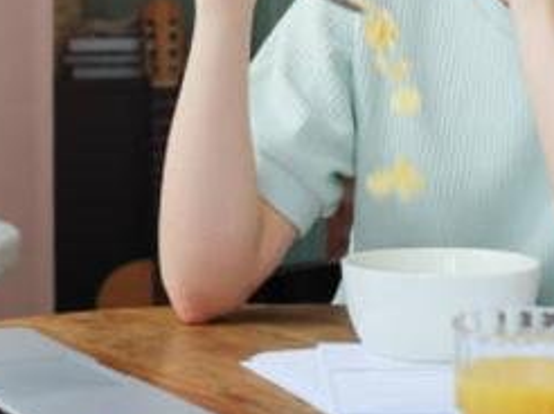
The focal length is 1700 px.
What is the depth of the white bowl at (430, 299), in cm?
116.5
